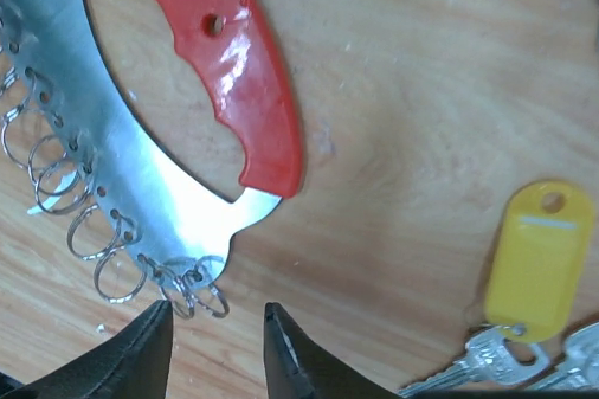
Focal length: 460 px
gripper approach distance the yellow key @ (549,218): 1.2 cm
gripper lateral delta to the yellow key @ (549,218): 9.8 cm right
